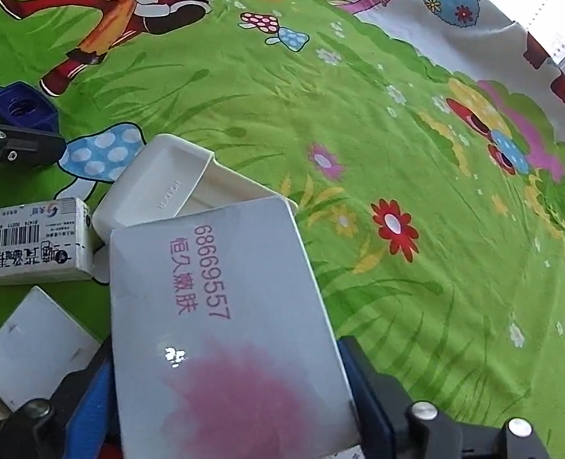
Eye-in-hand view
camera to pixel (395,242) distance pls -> About 20.4 cm from the camera.
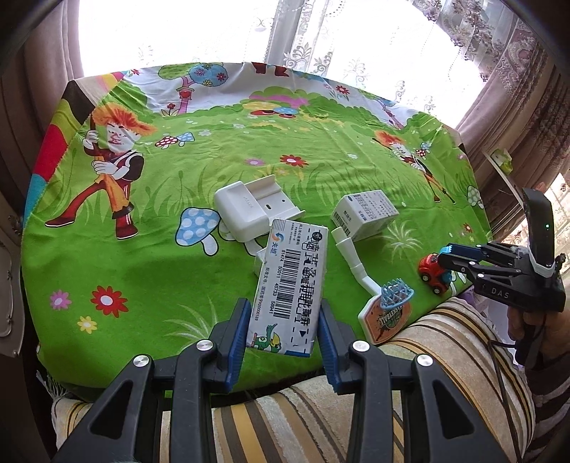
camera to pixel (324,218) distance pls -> About 25.5 cm from the camera.
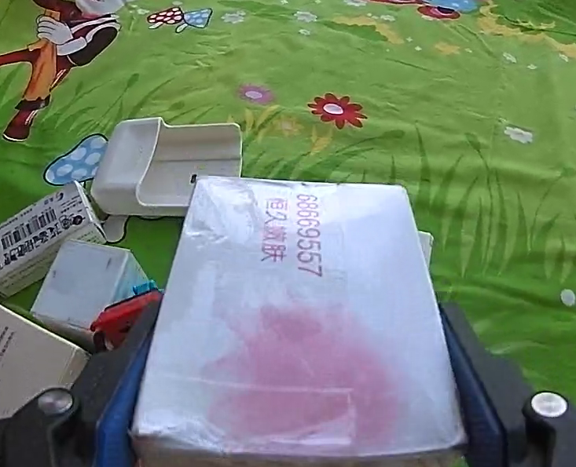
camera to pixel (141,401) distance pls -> About 8.9 cm from the camera.
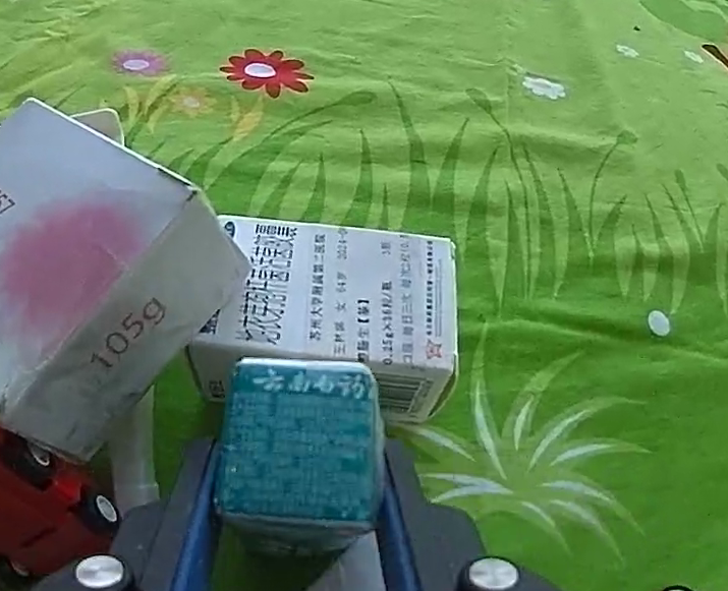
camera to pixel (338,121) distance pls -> About 24.6 cm from the camera.
